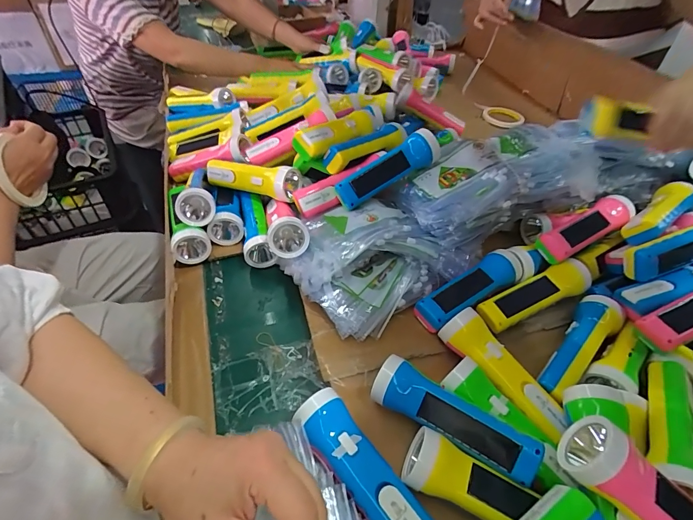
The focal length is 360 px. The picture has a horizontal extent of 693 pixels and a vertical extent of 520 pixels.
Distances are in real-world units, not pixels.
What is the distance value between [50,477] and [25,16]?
1.775 m

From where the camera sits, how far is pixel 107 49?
99.7cm

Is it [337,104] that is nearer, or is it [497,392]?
[497,392]

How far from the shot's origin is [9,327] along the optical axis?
25.8 centimetres

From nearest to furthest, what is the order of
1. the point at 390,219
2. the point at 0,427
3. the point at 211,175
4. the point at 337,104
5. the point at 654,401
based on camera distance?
1. the point at 0,427
2. the point at 654,401
3. the point at 390,219
4. the point at 211,175
5. the point at 337,104

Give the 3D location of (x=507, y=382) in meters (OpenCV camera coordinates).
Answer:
(0.176, 0.135, 0.398)

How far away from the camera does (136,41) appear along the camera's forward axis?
35.04 inches

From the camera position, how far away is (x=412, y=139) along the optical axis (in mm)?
526

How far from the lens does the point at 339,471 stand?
0.329 m

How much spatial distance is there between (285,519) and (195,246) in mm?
409

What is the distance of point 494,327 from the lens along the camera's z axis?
1.499 feet

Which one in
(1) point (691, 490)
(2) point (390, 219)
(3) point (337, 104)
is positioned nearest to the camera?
(1) point (691, 490)

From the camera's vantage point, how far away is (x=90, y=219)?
2.929 feet

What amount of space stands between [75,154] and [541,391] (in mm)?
1190

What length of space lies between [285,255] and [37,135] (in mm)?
429

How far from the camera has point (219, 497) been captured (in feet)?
0.713

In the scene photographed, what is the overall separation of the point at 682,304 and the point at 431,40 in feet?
3.976

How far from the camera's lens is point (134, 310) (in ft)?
2.599

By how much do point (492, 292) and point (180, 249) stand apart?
44.5cm

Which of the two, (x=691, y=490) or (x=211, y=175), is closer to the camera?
(x=691, y=490)

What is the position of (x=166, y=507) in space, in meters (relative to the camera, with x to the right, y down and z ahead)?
(-0.110, 0.152, 0.222)

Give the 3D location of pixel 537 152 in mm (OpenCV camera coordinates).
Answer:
(279, -157, 530)

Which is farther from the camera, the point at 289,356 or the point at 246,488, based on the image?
the point at 289,356
